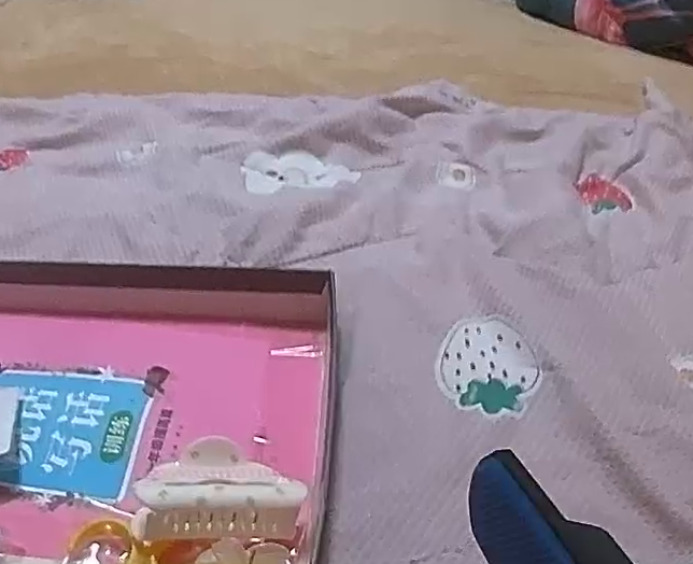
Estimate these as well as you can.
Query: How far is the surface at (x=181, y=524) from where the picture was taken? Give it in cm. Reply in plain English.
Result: The depth of the surface at (x=181, y=524) is 26.4 cm.
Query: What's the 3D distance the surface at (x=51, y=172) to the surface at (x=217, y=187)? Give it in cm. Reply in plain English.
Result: Between the surface at (x=51, y=172) and the surface at (x=217, y=187), the distance is 16.5 cm.
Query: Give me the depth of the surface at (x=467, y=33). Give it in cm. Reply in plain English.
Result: The range from the camera to the surface at (x=467, y=33) is 95.8 cm.
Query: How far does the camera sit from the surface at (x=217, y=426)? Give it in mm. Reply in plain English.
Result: The z-distance from the camera to the surface at (x=217, y=426) is 343 mm.
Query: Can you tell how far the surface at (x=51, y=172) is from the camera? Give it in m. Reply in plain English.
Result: From the lens, the surface at (x=51, y=172) is about 0.549 m away.
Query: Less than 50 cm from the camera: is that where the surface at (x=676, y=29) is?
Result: No.
